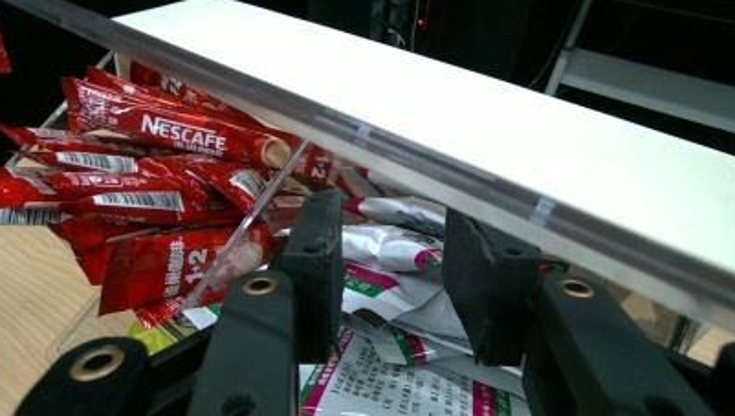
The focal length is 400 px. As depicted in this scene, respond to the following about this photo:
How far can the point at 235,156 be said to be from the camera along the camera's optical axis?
0.612ft

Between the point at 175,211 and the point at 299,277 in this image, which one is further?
the point at 175,211

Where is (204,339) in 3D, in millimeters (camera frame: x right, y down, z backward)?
(-29, 23, -70)

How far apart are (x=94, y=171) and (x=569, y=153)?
0.189m

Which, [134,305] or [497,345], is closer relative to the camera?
[497,345]

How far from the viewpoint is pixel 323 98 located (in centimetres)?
14.8

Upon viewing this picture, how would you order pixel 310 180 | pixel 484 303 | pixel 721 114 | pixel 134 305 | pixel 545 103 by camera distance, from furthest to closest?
pixel 721 114
pixel 310 180
pixel 545 103
pixel 134 305
pixel 484 303

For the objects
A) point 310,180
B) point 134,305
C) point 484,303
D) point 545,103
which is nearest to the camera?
point 484,303

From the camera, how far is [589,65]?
5.247 ft

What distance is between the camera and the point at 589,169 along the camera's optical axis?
0.125 meters

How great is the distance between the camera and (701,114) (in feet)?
4.824

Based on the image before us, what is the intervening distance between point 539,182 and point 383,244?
5.3cm

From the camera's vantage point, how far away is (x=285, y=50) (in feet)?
0.590

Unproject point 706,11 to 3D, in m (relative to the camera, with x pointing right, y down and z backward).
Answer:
(1.174, -0.680, -1.394)

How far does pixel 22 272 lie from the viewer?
1.263 feet

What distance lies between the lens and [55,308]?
35.8cm

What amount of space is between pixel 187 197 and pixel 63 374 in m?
0.119

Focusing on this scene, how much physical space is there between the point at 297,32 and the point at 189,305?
13.8 cm

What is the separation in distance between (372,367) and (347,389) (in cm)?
1.5

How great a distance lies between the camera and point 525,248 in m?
0.072

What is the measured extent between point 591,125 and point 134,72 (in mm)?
217

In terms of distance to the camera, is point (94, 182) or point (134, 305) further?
point (94, 182)

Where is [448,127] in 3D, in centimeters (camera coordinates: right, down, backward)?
(2.8, -2.8, -13.8)
